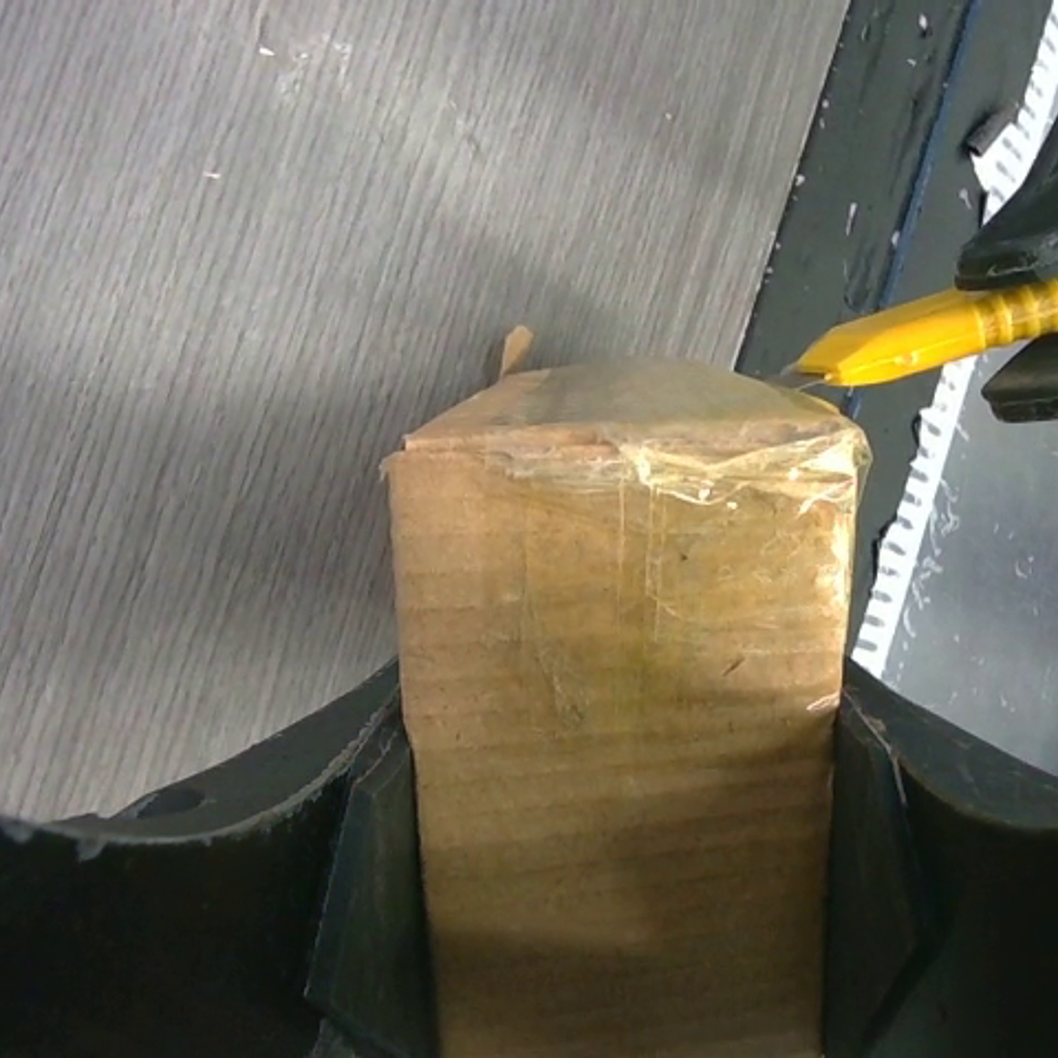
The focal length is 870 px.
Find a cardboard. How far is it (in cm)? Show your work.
Pixel: (627, 534)
Edges: (404, 709), (834, 709)
Apparent span = 834 − 404 = 430 px
Actual span ≈ 4.7 cm
Depth = focal length × actual span ÷ apparent span = 870 × 4.7 ÷ 430 = 9.5 cm
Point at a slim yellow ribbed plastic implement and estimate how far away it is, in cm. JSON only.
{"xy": [953, 325], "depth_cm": 13.1}
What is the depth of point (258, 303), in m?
0.224
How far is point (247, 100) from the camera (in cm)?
21.6
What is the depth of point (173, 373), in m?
0.215
